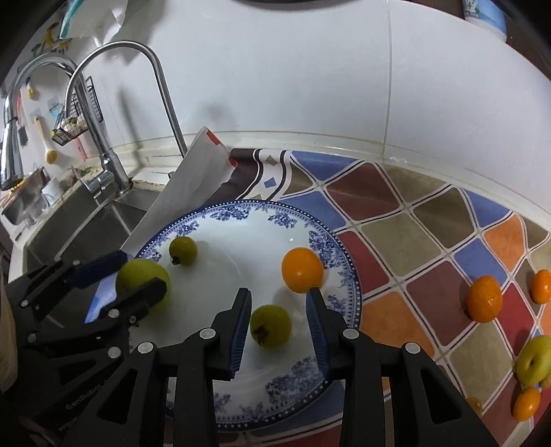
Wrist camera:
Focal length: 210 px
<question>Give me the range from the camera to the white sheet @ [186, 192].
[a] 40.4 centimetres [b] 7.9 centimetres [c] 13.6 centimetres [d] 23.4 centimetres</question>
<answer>d</answer>
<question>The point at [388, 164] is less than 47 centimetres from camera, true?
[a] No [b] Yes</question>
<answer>b</answer>
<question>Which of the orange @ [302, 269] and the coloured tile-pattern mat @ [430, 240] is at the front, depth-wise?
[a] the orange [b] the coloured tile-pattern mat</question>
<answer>a</answer>
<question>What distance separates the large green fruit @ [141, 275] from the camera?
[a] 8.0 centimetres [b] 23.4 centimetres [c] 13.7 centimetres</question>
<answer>c</answer>
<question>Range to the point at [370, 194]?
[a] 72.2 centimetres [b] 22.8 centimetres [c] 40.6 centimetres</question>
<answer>b</answer>
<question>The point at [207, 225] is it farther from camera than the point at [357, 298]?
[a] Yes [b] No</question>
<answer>a</answer>
